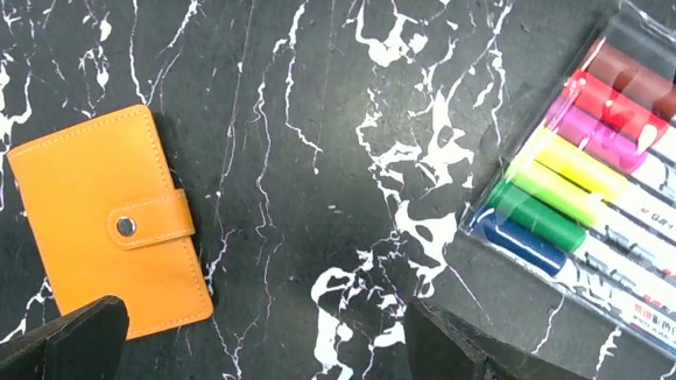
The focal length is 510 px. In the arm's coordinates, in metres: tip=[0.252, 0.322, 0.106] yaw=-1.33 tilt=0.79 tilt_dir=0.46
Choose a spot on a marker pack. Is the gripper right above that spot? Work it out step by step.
Marker pack: at (627, 209)
Spot straight below the gripper: (310, 265)
Error right in the picture: about 0.129 m
Error up in the picture: about 0.027 m
Picture right, in the arm's axes = (cos(yaw), sin(yaw)) = (cos(-1.33), sin(-1.33)) = (0.238, -0.971)
Picture up, in the arm's axes = (-sin(yaw), cos(yaw)) = (0.971, 0.238)
Move = error right * picture right + error up * picture up = 0.129 * (0.238, -0.971) + 0.027 * (0.971, 0.238) = (0.057, -0.119) m
New position = tip + move = (0.252, 0.322) + (0.057, -0.119) = (0.309, 0.203) m
Distance to move = sqrt(0.057^2 + (-0.119)^2) = 0.132 m
Lined up (within 0.02 m)? 0.132 >= 0.02, so no
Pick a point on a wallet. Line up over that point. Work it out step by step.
Wallet: at (103, 201)
Spot straight below the gripper: (310, 265)
Error right in the picture: about -0.095 m
Error up in the picture: about 0.032 m
Picture right, in the arm's axes = (cos(yaw), sin(yaw)) = (cos(-1.33), sin(-1.33)) = (0.238, -0.971)
Picture up, in the arm's axes = (-sin(yaw), cos(yaw)) = (0.971, 0.238)
Move = error right * picture right + error up * picture up = -0.095 * (0.238, -0.971) + 0.032 * (0.971, 0.238) = (0.008, 0.100) m
New position = tip + move = (0.252, 0.322) + (0.008, 0.100) = (0.260, 0.422) m
Distance to move = sqrt(0.008^2 + 0.100^2) = 0.100 m
Lined up to begin with (within 0.02 m)? 0.100 >= 0.02, so no
